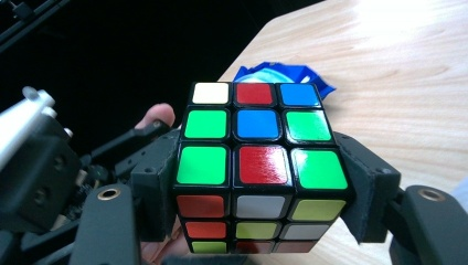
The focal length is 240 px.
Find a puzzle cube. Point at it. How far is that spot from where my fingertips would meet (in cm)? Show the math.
Where the fingertips would meet: at (252, 146), depth ≈ 11.2 cm
Puzzle cube: at (262, 189), depth ≈ 7.2 cm
Forward = object depth − fingertip depth = 7.2 − 11.2 = -4.0 cm
Right of the fingertips ≈ 0.0 cm
Down from the fingertips ≈ 1.1 cm
Straight-line distance = √(forward² + right² + down²) = √((-4.0)² + 0.0² + 1.1²) = 4.1 cm
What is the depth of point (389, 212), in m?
0.07
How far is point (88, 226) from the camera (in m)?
0.05
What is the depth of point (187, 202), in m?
0.08
